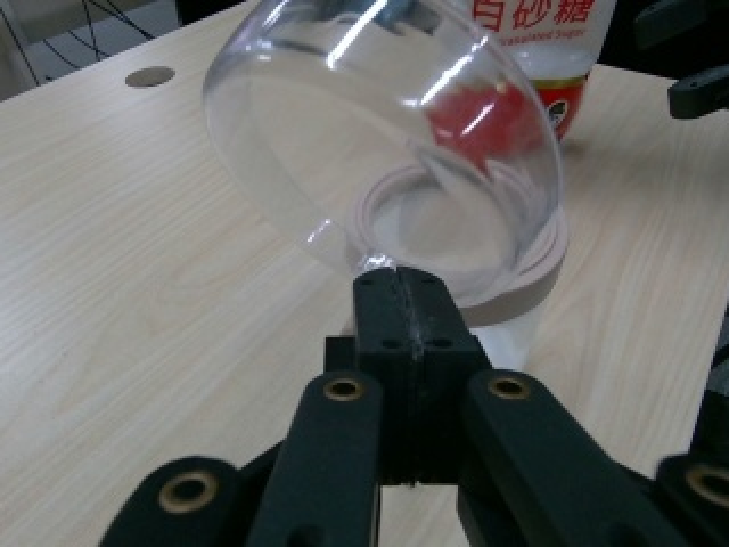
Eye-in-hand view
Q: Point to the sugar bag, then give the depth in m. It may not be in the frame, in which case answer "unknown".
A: (545, 44), 0.31 m
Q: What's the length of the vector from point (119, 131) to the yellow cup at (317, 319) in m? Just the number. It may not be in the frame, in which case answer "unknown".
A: unknown
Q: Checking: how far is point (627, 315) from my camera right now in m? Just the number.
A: 0.26
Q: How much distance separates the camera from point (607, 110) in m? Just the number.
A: 0.42
